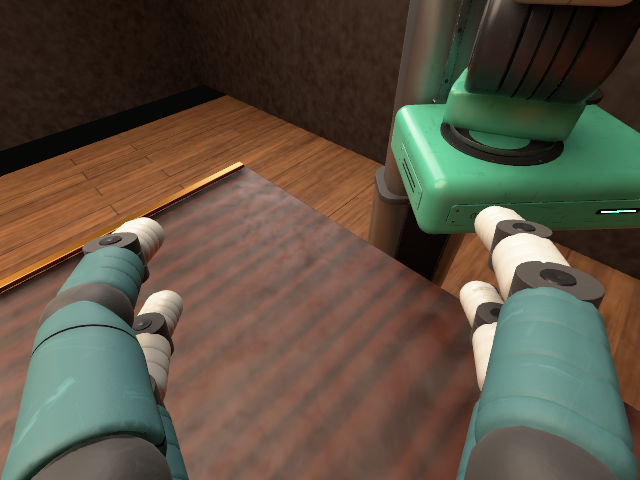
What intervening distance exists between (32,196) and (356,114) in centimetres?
211.0

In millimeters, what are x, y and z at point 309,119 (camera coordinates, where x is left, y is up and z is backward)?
(80, 917, -2271)

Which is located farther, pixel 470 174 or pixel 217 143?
pixel 217 143

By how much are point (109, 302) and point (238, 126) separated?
2.63 m

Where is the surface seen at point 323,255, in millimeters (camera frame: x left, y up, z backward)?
(-5, -24, -466)

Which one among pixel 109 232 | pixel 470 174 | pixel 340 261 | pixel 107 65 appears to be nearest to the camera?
pixel 470 174

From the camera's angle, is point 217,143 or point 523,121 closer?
point 523,121

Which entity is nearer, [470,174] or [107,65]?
[470,174]

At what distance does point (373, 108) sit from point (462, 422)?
5.943 ft

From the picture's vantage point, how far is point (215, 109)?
269.1 centimetres

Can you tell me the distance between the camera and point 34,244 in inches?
62.27

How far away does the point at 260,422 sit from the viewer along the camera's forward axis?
1.024 feet

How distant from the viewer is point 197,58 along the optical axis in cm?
293.2

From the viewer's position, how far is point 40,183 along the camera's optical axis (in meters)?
1.97

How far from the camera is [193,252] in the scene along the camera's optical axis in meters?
0.48

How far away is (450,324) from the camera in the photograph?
1.252 ft

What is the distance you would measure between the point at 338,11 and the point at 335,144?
79.2cm

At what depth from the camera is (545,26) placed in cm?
25.1

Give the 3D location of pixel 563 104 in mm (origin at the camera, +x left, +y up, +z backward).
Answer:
(-255, 142, -313)

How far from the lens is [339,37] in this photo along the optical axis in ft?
5.63

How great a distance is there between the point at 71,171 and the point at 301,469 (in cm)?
254.6

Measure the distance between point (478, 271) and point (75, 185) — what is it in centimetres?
244.1

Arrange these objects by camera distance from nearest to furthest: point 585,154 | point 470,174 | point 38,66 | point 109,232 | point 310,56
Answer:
point 470,174 → point 585,154 → point 109,232 → point 310,56 → point 38,66
